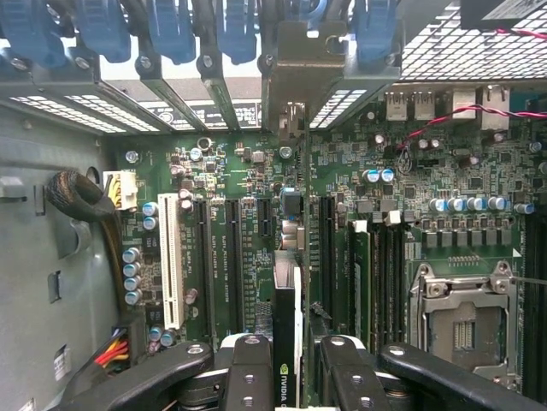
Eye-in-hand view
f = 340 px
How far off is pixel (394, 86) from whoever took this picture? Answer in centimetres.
~19.2cm
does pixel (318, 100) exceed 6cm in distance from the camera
yes
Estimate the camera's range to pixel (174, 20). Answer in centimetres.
~9.5cm
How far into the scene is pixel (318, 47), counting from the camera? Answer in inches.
~4.2in
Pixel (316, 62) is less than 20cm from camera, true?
yes
